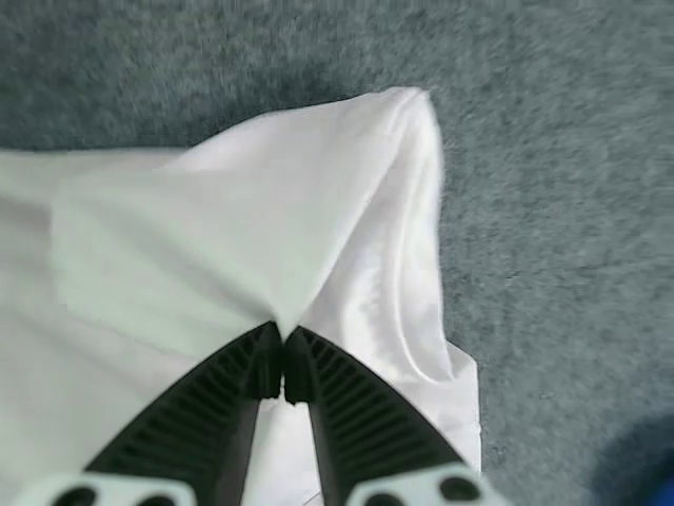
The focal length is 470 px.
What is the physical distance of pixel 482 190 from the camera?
24.8cm

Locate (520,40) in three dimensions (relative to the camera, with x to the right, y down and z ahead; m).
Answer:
(0.090, -0.108, 0.242)

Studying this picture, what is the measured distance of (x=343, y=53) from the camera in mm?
251

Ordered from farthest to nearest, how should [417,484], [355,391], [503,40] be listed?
1. [503,40]
2. [355,391]
3. [417,484]

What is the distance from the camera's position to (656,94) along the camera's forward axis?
238 mm

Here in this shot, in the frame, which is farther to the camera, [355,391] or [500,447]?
[500,447]

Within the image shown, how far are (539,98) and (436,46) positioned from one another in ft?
0.194

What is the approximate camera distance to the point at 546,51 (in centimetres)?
24.2

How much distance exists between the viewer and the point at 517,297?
25.0 centimetres

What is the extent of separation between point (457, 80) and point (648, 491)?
239 millimetres

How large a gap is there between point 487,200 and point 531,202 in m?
0.022

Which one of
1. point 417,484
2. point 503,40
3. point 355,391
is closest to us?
point 417,484

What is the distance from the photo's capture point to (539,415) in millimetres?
253

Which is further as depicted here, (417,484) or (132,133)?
(132,133)

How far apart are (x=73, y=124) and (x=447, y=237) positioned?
216 millimetres

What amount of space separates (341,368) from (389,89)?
0.598 feet

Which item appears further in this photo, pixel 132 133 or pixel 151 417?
pixel 132 133

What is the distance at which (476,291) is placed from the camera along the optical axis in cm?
25.1

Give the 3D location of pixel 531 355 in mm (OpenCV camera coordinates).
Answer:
(99, 54, 251)

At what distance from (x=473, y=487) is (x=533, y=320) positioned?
0.626 ft

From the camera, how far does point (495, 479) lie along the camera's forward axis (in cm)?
25.7

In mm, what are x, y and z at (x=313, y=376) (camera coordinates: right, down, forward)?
(-7, 28, 107)

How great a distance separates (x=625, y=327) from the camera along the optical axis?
0.247 m
